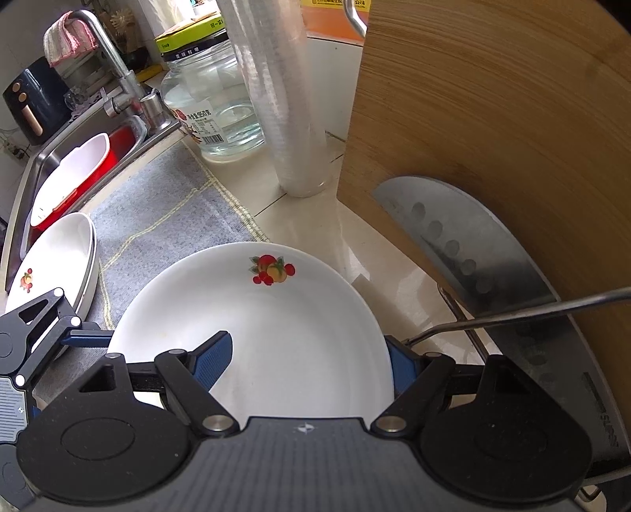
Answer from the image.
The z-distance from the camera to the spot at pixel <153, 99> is 34.3 centimetres.
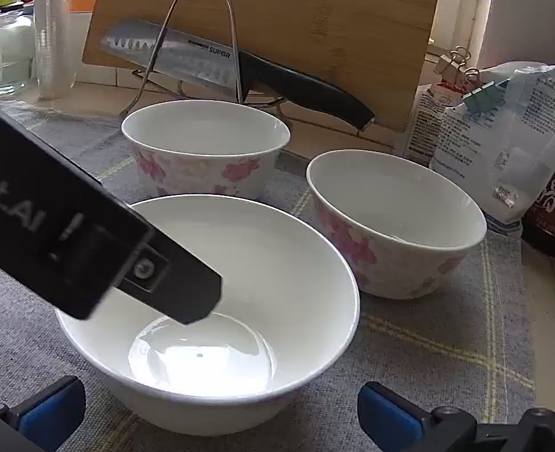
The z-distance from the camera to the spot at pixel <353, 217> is 28.2 centimetres.
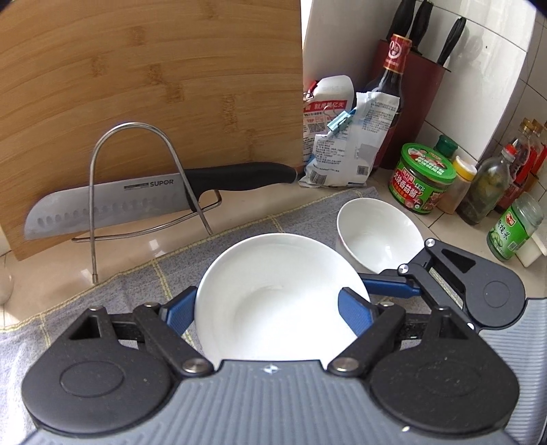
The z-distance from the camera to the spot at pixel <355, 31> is 30.2 centimetres.
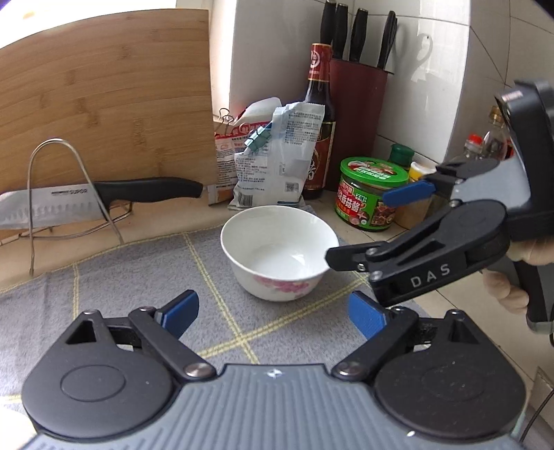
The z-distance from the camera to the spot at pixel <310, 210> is 36.3 centimetres.
